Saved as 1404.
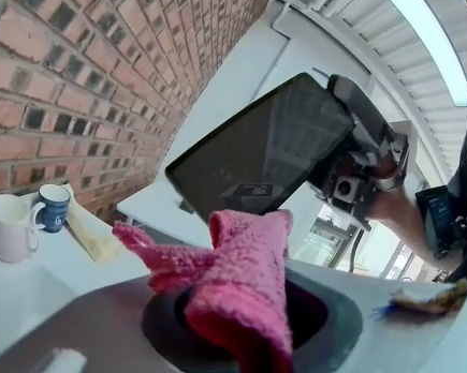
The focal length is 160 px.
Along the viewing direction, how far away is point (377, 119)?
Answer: 4.1 in
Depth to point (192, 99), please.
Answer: 41.9 in
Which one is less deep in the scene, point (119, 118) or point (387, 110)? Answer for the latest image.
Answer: point (119, 118)
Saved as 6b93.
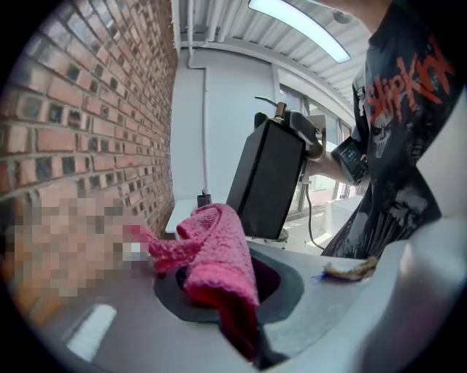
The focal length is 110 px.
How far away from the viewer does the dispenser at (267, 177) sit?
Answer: 4.4 in
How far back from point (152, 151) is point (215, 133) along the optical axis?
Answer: 20.9 in
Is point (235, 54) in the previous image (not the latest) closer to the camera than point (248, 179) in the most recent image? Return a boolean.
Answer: false
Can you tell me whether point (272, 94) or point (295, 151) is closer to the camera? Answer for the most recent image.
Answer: point (295, 151)
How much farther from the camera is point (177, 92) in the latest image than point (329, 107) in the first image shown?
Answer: 33.8 in
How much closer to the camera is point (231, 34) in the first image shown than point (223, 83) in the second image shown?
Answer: 7.7 in
